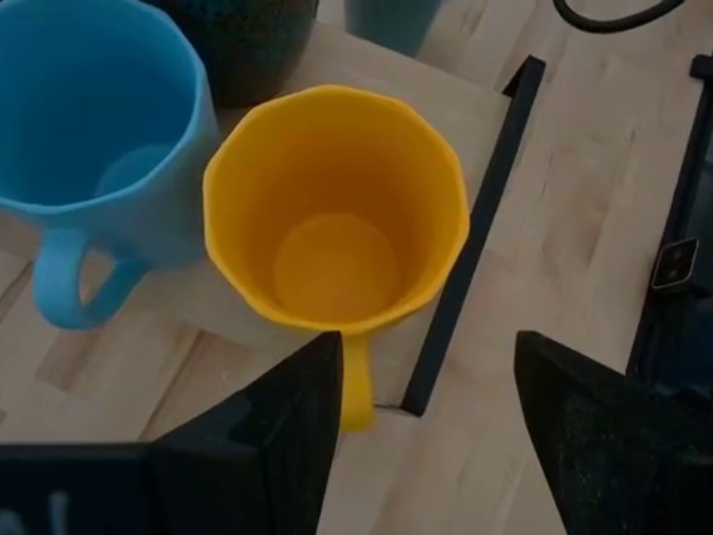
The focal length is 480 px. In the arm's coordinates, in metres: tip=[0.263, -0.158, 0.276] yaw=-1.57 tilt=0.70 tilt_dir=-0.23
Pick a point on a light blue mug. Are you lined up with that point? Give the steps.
Light blue mug: at (69, 118)
Going straight down, the gripper lands at: (339, 413)
Offset right in the picture ≈ -0.131 m
Offset up in the picture ≈ 0.107 m
Picture right, in the arm's axes = (cos(yaw), sin(yaw)) = (cos(-1.57), sin(-1.57)) = (0.001, -1.000)
Picture up, in the arm's axes = (-sin(yaw), cos(yaw)) = (1.000, 0.001)
Move = offset right × picture right + offset up × picture up = -0.131 × (0.001, -1.000) + 0.107 × (1.000, 0.001) = (0.107, 0.131) m
Target = tip + move = (0.263, -0.158) + (0.107, 0.131) = (0.370, -0.027) m
Length of the move = √(0.107² + 0.131²) = 0.169 m
Lined up (within 0.02 m)? 0.169 ≥ 0.02, so no
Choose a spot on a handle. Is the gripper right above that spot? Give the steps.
Handle: at (72, 314)
Going straight down, the gripper lands at: (339, 413)
Offset right in the picture ≈ -0.107 m
Offset up in the picture ≈ 0.021 m
Picture right, in the arm's axes = (cos(yaw), sin(yaw)) = (cos(-1.57), sin(-1.57)) = (0.001, -1.000)
Picture up, in the arm's axes = (-sin(yaw), cos(yaw)) = (1.000, 0.001)
Move = offset right × picture right + offset up × picture up = -0.107 × (0.001, -1.000) + 0.021 × (1.000, 0.001) = (0.021, 0.107) m
Target = tip + move = (0.263, -0.158) + (0.021, 0.107) = (0.284, -0.051) m
Length of the move = √(0.021² + 0.107²) = 0.109 m
Lined up (within 0.02 m)? 0.109 ≥ 0.02, so no
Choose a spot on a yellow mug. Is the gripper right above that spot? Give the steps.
Yellow mug: at (336, 216)
Going straight down, the gripper lands at: (339, 413)
Offset right in the picture ≈ -0.018 m
Offset up in the picture ≈ 0.086 m
Picture right, in the arm's axes = (cos(yaw), sin(yaw)) = (cos(-1.57), sin(-1.57)) = (0.001, -1.000)
Picture up, in the arm's axes = (-sin(yaw), cos(yaw)) = (1.000, 0.001)
Move = offset right × picture right + offset up × picture up = -0.018 × (0.001, -1.000) + 0.086 × (1.000, 0.001) = (0.086, 0.018) m
Target = tip + move = (0.263, -0.158) + (0.086, 0.018) = (0.349, -0.140) m
Length of the move = √(0.086² + 0.018²) = 0.088 m
Lined up (within 0.02 m)? 0.088 ≥ 0.02, so no
